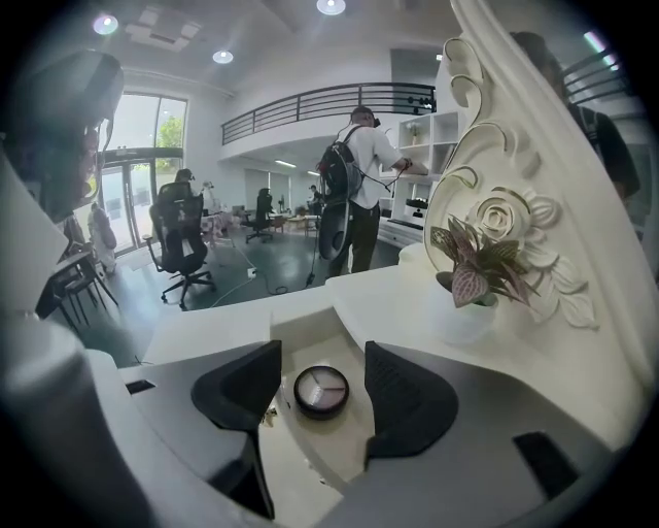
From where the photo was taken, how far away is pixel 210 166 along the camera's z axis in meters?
3.72

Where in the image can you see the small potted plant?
(478, 269)

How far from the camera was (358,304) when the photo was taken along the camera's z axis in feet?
0.55

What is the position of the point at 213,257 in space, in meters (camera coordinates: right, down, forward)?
(-1.987, -0.131, 2.386)

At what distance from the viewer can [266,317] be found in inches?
9.73

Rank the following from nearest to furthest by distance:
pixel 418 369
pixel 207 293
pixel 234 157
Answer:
1. pixel 418 369
2. pixel 207 293
3. pixel 234 157

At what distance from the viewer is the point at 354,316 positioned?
15.1cm

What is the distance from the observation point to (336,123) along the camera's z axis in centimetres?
269.3

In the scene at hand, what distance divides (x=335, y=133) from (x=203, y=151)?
3.94 metres

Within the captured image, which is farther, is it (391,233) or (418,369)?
(391,233)

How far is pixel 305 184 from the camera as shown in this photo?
4.66 metres

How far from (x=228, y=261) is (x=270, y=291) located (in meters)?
1.21

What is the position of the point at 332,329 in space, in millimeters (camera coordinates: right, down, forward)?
(6, 83, 193)

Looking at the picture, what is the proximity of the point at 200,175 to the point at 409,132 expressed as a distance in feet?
17.55

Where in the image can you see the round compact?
[321, 391]

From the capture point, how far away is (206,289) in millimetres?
1584

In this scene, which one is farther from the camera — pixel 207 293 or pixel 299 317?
pixel 207 293

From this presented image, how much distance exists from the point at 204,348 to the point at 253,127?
5299 mm

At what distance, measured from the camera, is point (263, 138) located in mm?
3309

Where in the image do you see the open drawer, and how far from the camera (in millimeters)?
[299,324], 175 millimeters
